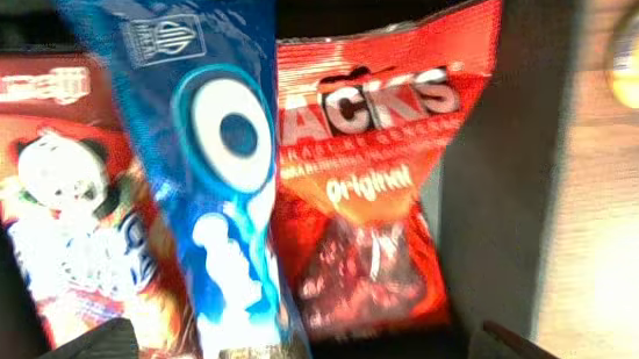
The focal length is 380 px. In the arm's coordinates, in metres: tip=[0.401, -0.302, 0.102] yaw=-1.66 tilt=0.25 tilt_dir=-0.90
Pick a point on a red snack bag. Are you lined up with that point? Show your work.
Red snack bag: pixel (378, 206)
Spot straight below the gripper: (283, 293)
Error right in the picture ≈ 0.037 m
Error up in the picture ≈ 0.021 m
Picture right, in the arm's axes = (cos(yaw), sin(yaw)) = (cos(-1.66), sin(-1.66)) = (-0.089, -0.996)
Picture up, in the arm's axes = (-sin(yaw), cos(yaw)) = (0.996, -0.089)
Move = error right · picture right + error up · picture up = 0.037 · (-0.089, -0.996) + 0.021 · (0.996, -0.089) = (0.018, -0.039) m
Goal = tip + move = (0.401, -0.302) + (0.018, -0.039) = (0.419, -0.341) m
Distance to move = √(0.018² + (-0.039)²) = 0.043 m
Lined up (within 0.02 m)? 0.043 ≥ 0.02, so no
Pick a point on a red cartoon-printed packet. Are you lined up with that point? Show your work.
Red cartoon-printed packet: pixel (30, 206)
Spot straight below the gripper: (283, 293)
Error right in the picture ≈ -0.078 m
Error up in the picture ≈ 0.024 m
Picture right, in the arm's axes = (cos(yaw), sin(yaw)) = (cos(-1.66), sin(-1.66)) = (-0.089, -0.996)
Picture up, in the arm's axes = (-sin(yaw), cos(yaw)) = (0.996, -0.089)
Move = error right · picture right + error up · picture up = -0.078 · (-0.089, -0.996) + 0.024 · (0.996, -0.089) = (0.031, 0.076) m
Goal = tip + move = (0.401, -0.302) + (0.031, 0.076) = (0.432, -0.226) m
Distance to move = √(0.031² + 0.076²) = 0.082 m
Lined up (within 0.02 m)? 0.082 ≥ 0.02, so no
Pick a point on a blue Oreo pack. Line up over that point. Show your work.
Blue Oreo pack: pixel (227, 195)
Spot straight below the gripper: (283, 293)
Error right in the picture ≈ -0.015 m
Error up in the picture ≈ 0.034 m
Picture right, in the arm's axes = (cos(yaw), sin(yaw)) = (cos(-1.66), sin(-1.66)) = (-0.089, -0.996)
Picture up, in the arm's axes = (-sin(yaw), cos(yaw)) = (0.996, -0.089)
Move = error right · picture right + error up · picture up = -0.015 · (-0.089, -0.996) + 0.034 · (0.996, -0.089) = (0.035, 0.012) m
Goal = tip + move = (0.401, -0.302) + (0.035, 0.012) = (0.436, -0.290) m
Distance to move = √(0.035² + 0.012²) = 0.037 m
Lined up already (within 0.02 m)? 0.037 ≥ 0.02, so no
